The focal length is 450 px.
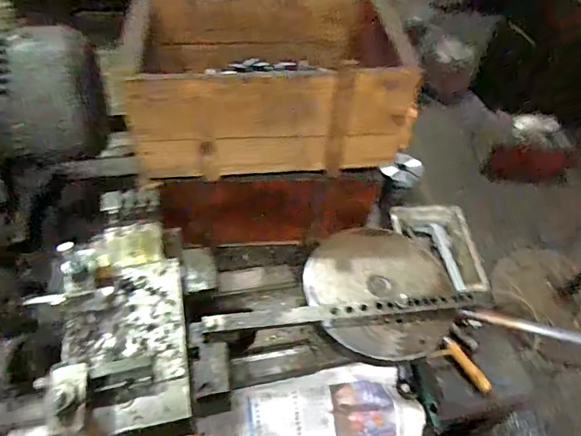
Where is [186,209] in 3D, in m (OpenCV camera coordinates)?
(-0.174, -0.013, 0.749)

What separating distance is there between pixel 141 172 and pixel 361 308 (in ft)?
1.11

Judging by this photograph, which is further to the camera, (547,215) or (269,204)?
(547,215)

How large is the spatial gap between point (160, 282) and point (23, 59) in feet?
1.37

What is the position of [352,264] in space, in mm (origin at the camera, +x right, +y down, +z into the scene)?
(81, 61, 580)

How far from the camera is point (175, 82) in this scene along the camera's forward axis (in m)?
0.53

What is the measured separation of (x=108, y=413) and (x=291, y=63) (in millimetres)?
572

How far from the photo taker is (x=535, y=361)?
1.37m

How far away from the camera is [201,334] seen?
20.01 inches

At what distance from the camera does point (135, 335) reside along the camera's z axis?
445 millimetres

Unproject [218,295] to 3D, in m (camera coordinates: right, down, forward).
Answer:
(-0.091, 0.098, 0.565)

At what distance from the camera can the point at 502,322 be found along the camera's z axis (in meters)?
0.56

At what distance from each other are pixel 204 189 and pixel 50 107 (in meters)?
0.26

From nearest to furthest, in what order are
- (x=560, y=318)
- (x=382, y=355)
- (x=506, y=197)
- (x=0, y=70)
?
(x=382, y=355) < (x=0, y=70) < (x=560, y=318) < (x=506, y=197)

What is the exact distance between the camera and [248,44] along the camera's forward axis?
2.344ft

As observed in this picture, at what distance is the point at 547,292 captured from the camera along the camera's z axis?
1691mm

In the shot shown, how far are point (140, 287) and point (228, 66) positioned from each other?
15.86 inches

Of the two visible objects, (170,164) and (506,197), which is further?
(506,197)

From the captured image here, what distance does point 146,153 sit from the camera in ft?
1.94

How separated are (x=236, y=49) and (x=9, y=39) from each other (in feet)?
1.04

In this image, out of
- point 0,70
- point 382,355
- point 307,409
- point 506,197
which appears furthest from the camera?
point 506,197

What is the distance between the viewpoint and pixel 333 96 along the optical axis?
1.809 ft

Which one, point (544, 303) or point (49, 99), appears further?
point (544, 303)
